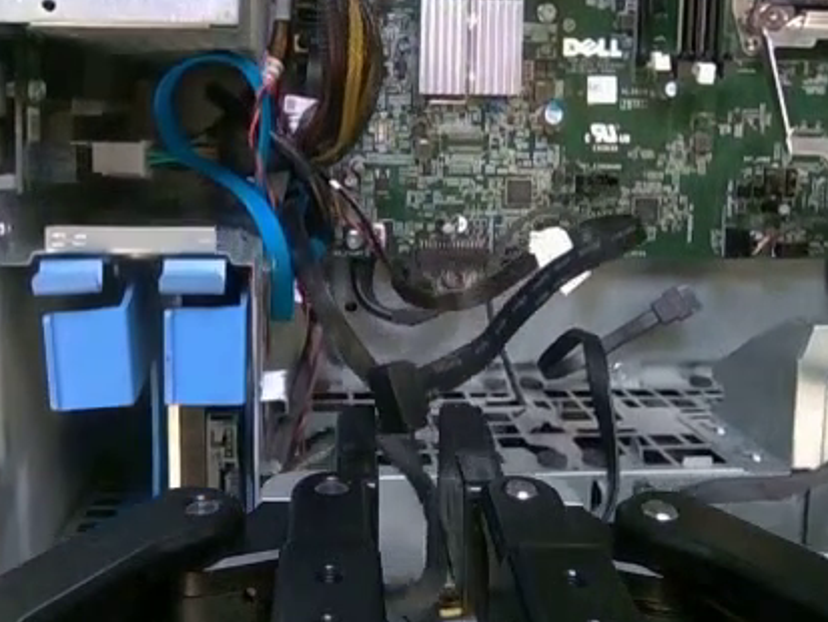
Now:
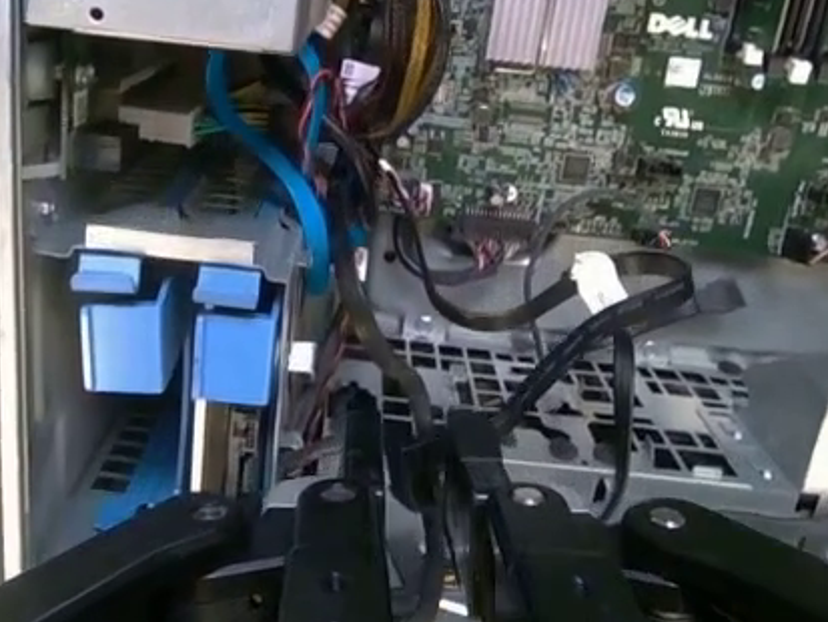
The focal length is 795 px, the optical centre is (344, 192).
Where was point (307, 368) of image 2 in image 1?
[281, 396]
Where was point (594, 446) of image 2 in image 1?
[582, 454]
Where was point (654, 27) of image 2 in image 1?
[569, 51]
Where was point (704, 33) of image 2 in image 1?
[614, 51]
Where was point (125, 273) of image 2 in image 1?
[87, 272]
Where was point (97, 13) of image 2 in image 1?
[49, 4]
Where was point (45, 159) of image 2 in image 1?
[0, 172]
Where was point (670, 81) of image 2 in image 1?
[592, 99]
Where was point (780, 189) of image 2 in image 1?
[712, 190]
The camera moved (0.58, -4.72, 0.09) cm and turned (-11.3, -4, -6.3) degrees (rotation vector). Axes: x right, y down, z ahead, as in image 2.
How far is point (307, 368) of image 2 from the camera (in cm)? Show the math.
Match in image 1: (281, 396)
Lens distortion: small
With the camera's turn undone = (281, 396) rotated by (11.3, 4, 6.3) degrees = (325, 230)
Parallax in y = 230 - 368 = -138 px
Pixels from centre = 230 - 192 = 38 px
Depth = (focal length * move down - pixels from centre * move ahead) / parallax = (795 * (-4.72) - 38 * 0.09) / (-138) = (-3752.4 - 3.42) / (-138) = -3755.82 / (-138) = 27.2 cm
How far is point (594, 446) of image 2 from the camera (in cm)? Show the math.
Match in image 1: (582, 454)
Lens distortion: small
With the camera's turn undone = (582, 454) rotated by (11.3, 4, 6.3) degrees = (610, 319)
Parallax in y = 319 - 446 = -127 px
Pixels from centre = 319 - 192 = 127 px
Depth = (focal length * move down - pixels from centre * move ahead) / parallax = (795 * (-4.72) - 127 * 0.09) / (-127) = (-3752.4 - 11.43) / (-127) = -3763.83 / (-127) = 29.6 cm
